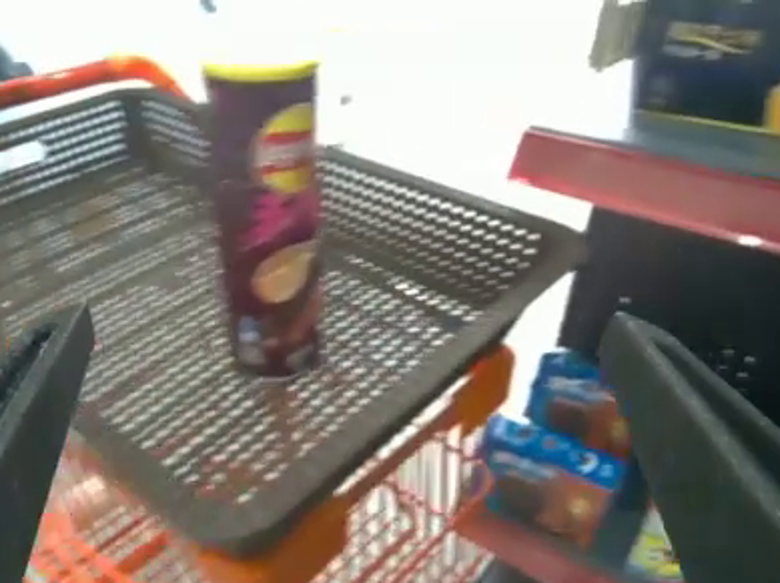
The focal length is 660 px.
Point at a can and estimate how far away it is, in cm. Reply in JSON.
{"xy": [261, 93], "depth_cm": 31.4}
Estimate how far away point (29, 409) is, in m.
0.10
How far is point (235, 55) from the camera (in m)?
0.31
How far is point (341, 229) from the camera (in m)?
0.55
